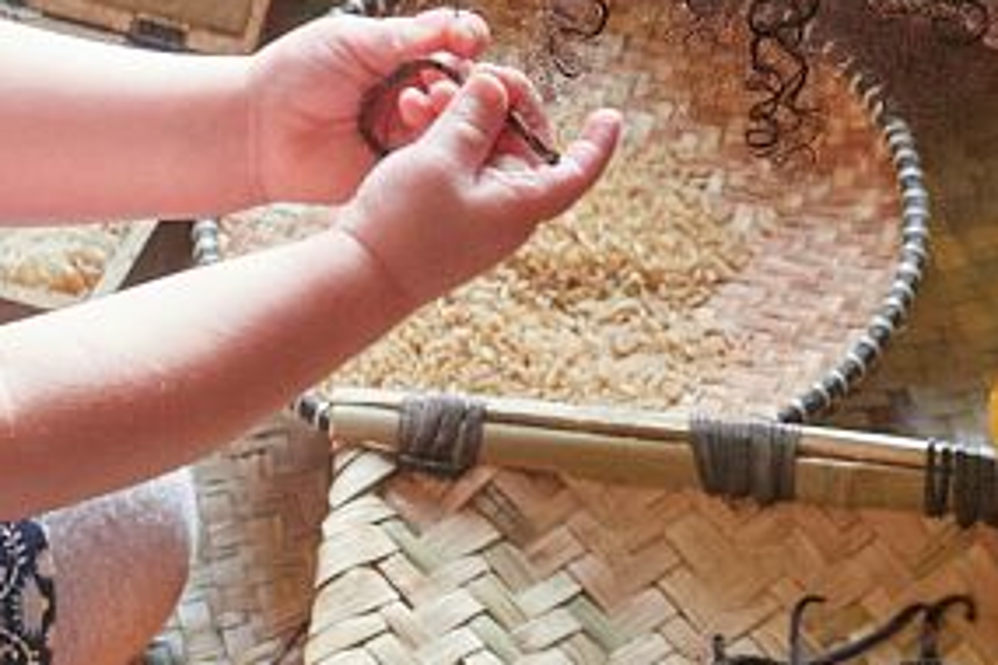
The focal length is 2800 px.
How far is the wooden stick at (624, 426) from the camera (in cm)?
120.4
